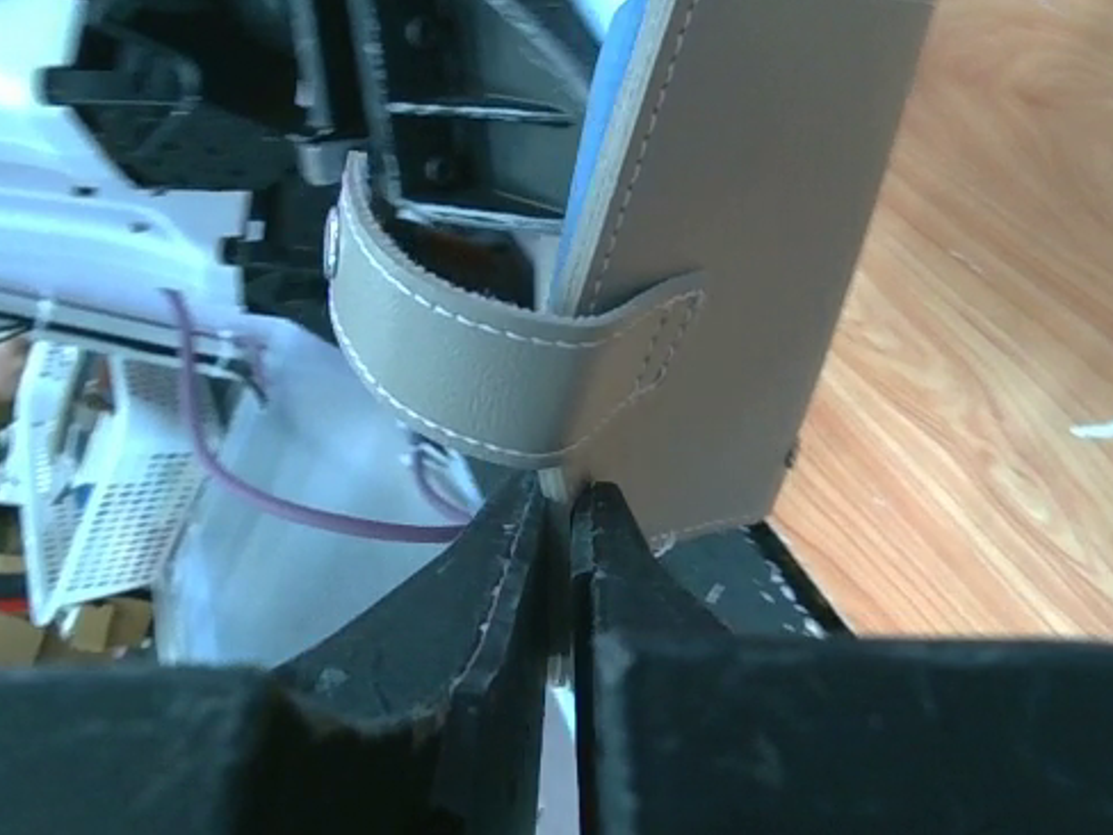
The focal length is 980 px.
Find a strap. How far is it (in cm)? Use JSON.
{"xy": [509, 379], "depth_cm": 12.4}
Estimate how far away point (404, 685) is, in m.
0.072
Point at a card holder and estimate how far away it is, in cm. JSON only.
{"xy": [637, 388], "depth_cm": 14.1}
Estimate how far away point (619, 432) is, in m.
0.142
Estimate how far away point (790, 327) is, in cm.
15.9
